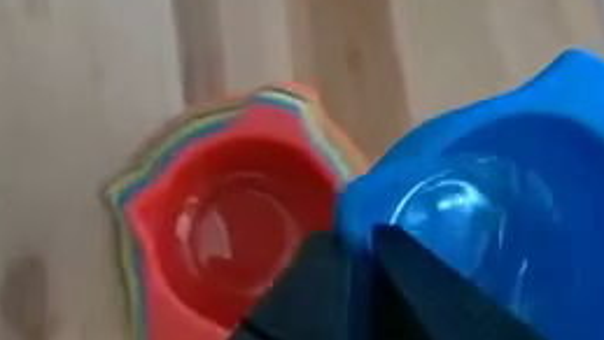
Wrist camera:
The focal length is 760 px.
[request] Depth ordering question: the blue cup at column 518, row 238 in front of the red cup at column 234, row 229 relative to the camera?
[a] Yes
[b] No
[reply] a
[request] the depth at pixel column 383, row 243?
[a] 2.4 inches
[b] 3.9 inches
[reply] b
[request] camera to pixel column 1, row 273 distance pls
[a] 10.8 inches
[b] 7.1 inches
[c] 3.1 inches
[d] 4.7 inches
[reply] a
[request] What distance separates the red cup at column 234, row 229 from the blue cup at column 518, row 238?
[a] 7.2 inches
[b] 4.6 inches
[reply] b
